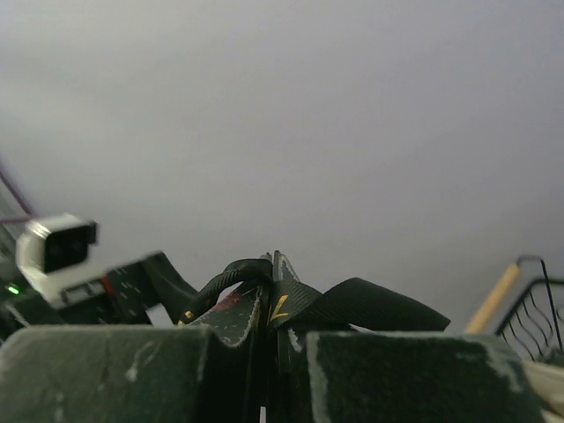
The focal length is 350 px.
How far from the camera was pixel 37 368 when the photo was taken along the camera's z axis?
0.03m

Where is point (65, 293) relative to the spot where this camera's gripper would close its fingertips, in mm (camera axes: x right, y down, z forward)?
(-177, 46, 136)

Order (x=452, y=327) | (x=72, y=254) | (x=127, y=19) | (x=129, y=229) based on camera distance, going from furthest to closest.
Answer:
(x=452, y=327), (x=129, y=229), (x=127, y=19), (x=72, y=254)

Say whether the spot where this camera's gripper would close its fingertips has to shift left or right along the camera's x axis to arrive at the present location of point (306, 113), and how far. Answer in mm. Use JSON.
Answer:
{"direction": "right", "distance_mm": 40}

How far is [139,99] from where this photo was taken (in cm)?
50.3

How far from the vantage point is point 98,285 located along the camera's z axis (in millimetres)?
305

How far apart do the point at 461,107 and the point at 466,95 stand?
0.056 feet

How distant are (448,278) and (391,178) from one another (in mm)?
223

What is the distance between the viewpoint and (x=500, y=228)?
583 mm

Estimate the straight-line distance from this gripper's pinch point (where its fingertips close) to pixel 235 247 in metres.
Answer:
0.44

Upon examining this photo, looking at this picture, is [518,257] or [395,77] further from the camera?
[518,257]

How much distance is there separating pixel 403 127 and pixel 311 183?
0.16 metres

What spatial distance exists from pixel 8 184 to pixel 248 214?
40.8 cm

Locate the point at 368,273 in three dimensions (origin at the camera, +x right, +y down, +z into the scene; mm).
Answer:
(152, 104, 604)

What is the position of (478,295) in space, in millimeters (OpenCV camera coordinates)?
(360, 149, 628)

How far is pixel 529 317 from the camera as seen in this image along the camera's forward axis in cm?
60.8

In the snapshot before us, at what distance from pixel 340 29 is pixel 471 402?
520mm

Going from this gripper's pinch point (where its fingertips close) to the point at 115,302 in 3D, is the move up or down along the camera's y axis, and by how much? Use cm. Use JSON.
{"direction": "down", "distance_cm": 5.8}

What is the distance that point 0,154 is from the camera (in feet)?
1.74

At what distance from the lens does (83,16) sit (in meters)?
0.47

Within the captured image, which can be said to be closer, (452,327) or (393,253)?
(393,253)

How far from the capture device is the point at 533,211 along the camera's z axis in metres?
0.57

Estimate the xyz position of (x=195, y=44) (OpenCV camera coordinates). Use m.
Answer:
(-0.121, -0.237, 0.478)

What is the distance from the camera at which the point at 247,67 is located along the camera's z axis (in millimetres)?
488

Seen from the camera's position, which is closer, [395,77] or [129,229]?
[395,77]

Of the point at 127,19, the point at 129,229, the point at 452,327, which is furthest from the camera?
the point at 452,327

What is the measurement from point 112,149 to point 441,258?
57.2cm
